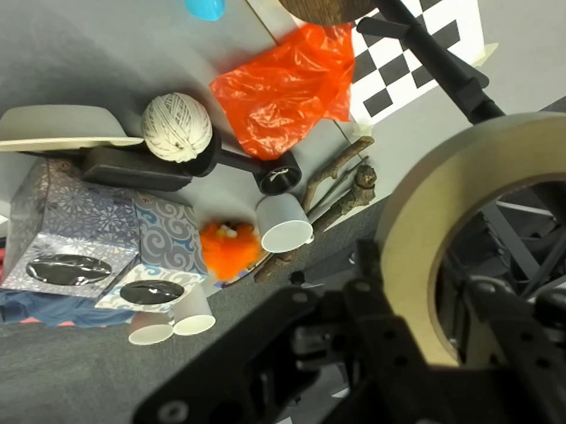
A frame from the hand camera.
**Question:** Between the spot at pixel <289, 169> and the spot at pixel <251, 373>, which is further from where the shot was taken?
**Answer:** spot at pixel <289, 169>

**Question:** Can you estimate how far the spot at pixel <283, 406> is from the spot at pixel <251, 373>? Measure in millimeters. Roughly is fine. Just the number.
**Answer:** 24

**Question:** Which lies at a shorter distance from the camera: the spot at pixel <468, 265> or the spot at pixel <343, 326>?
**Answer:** spot at pixel <343, 326>

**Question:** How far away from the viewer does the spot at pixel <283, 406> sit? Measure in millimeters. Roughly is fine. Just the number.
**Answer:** 112

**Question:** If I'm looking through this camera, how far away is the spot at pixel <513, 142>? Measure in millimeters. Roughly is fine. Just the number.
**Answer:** 133

